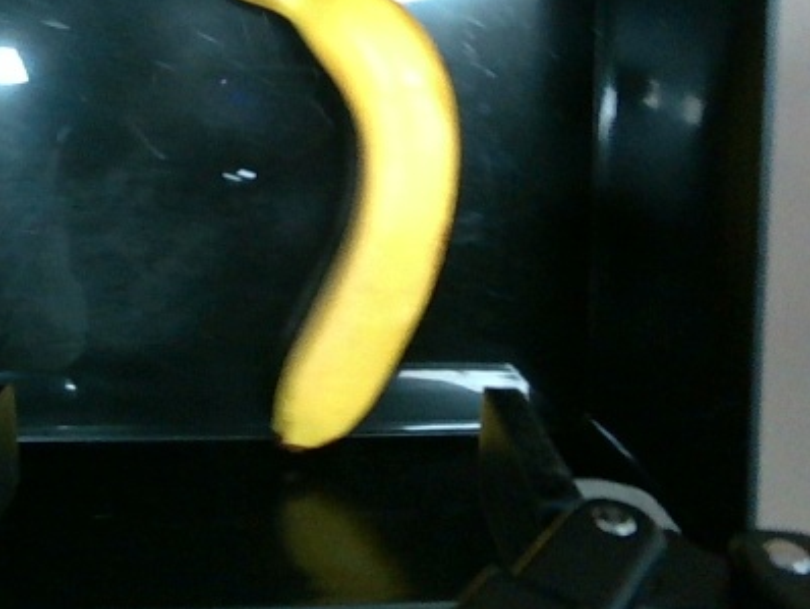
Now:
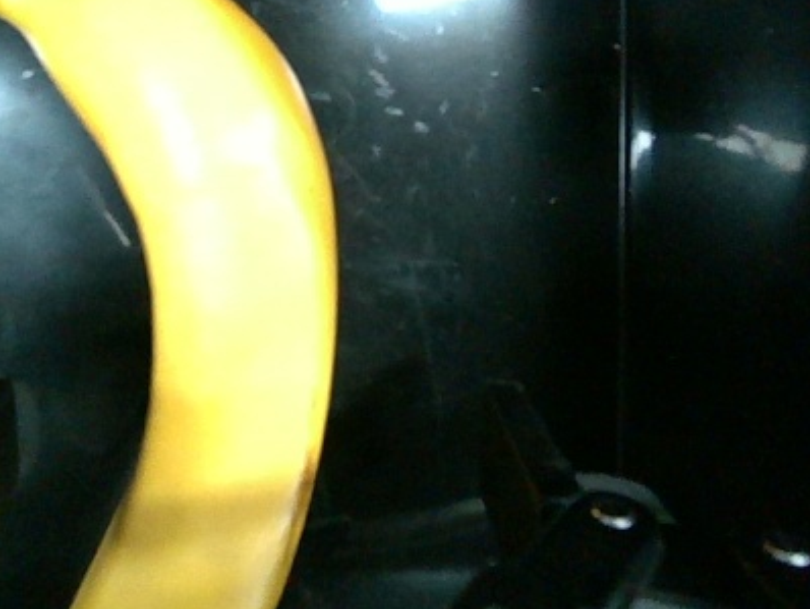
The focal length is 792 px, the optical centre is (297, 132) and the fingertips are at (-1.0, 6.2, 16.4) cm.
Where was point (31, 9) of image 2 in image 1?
[301, 9]
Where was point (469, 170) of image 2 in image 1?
[515, 98]
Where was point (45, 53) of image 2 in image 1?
[306, 31]
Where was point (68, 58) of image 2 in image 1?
[321, 34]
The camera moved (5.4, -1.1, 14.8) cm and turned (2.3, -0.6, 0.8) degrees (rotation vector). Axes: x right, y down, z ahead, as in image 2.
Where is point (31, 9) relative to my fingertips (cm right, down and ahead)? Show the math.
Match in image 1: (301, 9)
Lens distortion: small
With the camera's turn undone = (301, 9) rotated by (-2.3, 0.6, -0.8) degrees = (308, 41)
Disparity in x = 308 − 31 = 277 px
Pixels from centre = 308 − 297 = 11 px
Depth = (focal length × move right − pixels from centre × move ahead) / disparity = (792 × 5.4 − 11 × 14.8) / 277 = (4276.8 − 162.8) / 277 = 4114 / 277 = 14.9 cm
Right of the camera = (x − centre x) × depth / focal length = (31 − 297) × 14.9 / 792 = -5.0 cm
Down from the camera = (y − centre y) × depth / focal length = (9 − 132) × 14.9 / 792 = -2.3 cm
Offset = (right, down, depth) − fingertips = (-5.0, -2.3, 14.9) − (-1.0, 6.2, 16.4) = (-4.0, -8.5, -1.5) cm
Between the fingers? no
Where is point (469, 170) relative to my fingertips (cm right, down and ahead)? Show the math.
Match in image 1: (515, 98)
Lens distortion: small
With the camera's turn undone = (515, 98) rotated by (-2.3, 0.6, -0.8) degrees = (523, 127)
Disparity in x = 523 − 469 = 54 px
Pixels from centre = 523 − 297 = 226 px
Depth = (focal length × move right − pixels from centre × move ahead) / disparity = (792 × 5.4 − 226 × 14.8) / 54 = (4276.8 − 3344.8) / 54 = 932 / 54 = 17.3 cm
Right of the camera = (x − centre x) × depth / focal length = (469 − 297) × 17.3 / 792 = 3.8 cm
Down from the camera = (y − centre y) × depth / focal length = (170 − 132) × 17.3 / 792 = 0.8 cm
Offset = (right, down, depth) − fingertips = (3.8, 0.8, 17.3) − (-1.0, 6.2, 16.4) = (4.8, -5.4, 0.9) cm
Between the fingers? no
